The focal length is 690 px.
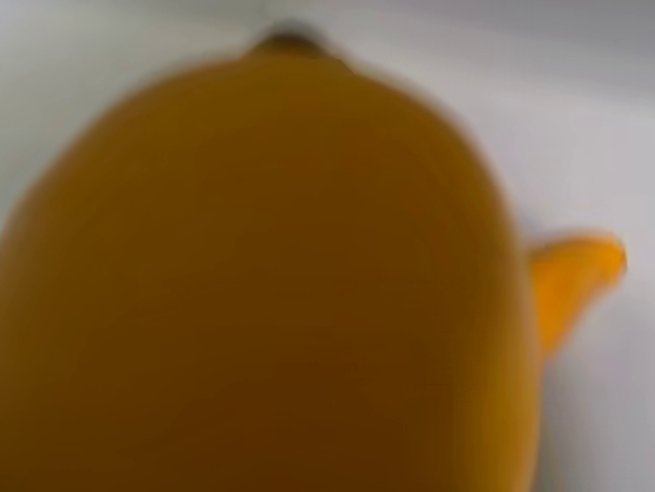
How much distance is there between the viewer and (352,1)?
24.3 centimetres

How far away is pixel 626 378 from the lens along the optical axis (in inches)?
6.94

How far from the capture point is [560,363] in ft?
0.591

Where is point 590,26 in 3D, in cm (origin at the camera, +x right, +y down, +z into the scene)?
(9.0, -7.5, 22.6)

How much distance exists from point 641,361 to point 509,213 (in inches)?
2.12

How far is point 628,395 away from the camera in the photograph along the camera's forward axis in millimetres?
175

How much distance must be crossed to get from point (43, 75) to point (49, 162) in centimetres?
3.7

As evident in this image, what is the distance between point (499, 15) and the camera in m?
0.232

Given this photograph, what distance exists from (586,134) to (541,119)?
15mm

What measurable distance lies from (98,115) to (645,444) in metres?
0.194

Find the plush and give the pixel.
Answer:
[242,323]

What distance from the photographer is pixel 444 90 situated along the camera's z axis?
22.2cm

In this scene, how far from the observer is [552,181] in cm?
20.3

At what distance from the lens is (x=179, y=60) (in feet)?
0.789

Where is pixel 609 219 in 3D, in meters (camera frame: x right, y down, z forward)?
(0.084, -0.008, 0.196)
